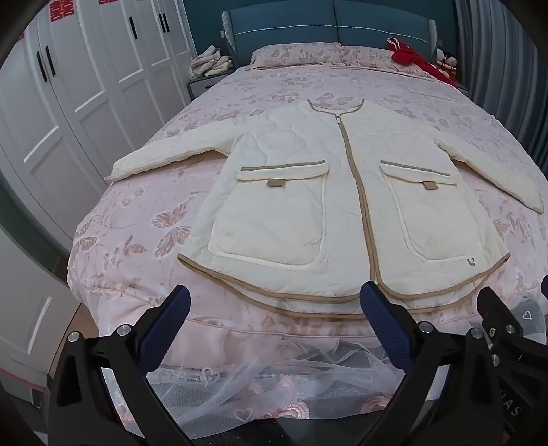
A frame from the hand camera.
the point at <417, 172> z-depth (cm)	31.3
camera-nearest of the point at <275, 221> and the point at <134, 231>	point at <275, 221>
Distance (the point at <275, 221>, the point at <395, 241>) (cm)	16.1
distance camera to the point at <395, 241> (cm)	23.9
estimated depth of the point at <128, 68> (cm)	86.4
